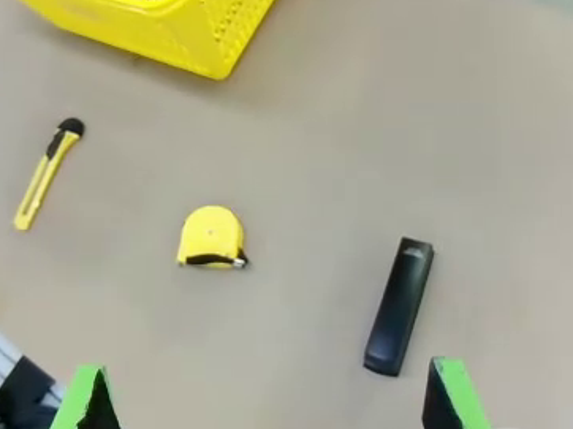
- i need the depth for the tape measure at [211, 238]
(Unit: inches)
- In this image, the depth of the tape measure at [211, 238] is roughly 21.4 inches.
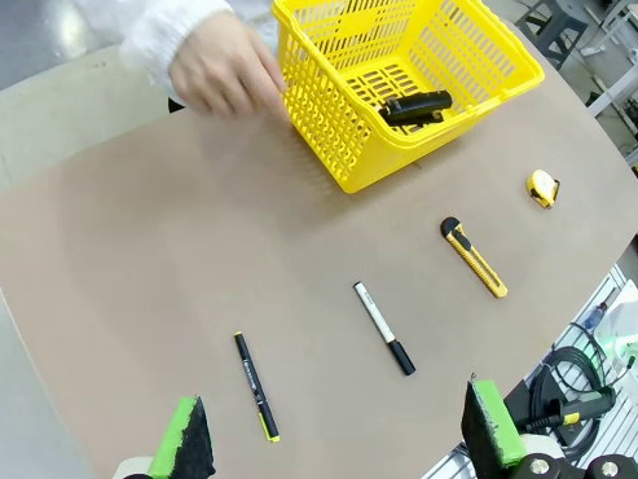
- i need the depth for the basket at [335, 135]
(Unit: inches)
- In this image, the depth of the basket at [335, 135] is roughly 22.6 inches.
